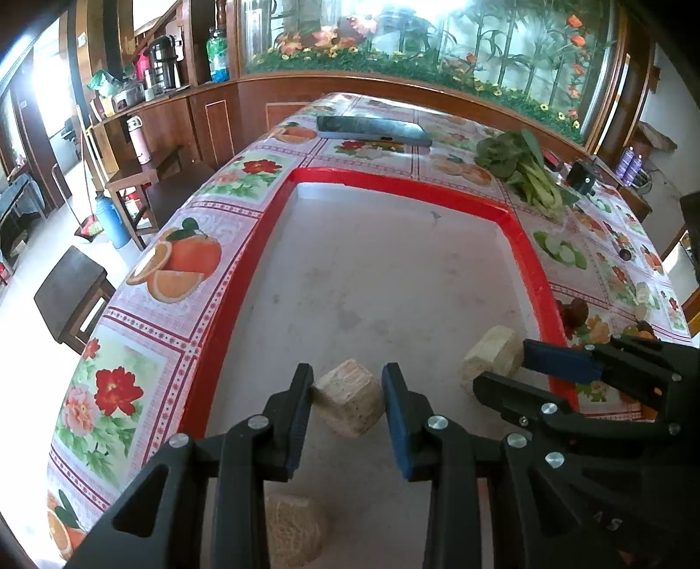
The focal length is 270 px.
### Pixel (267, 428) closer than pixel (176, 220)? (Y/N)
Y

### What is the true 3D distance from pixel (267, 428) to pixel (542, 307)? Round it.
7 inches

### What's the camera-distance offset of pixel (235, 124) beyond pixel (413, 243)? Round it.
33 inches

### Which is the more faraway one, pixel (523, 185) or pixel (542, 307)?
Pixel (523, 185)

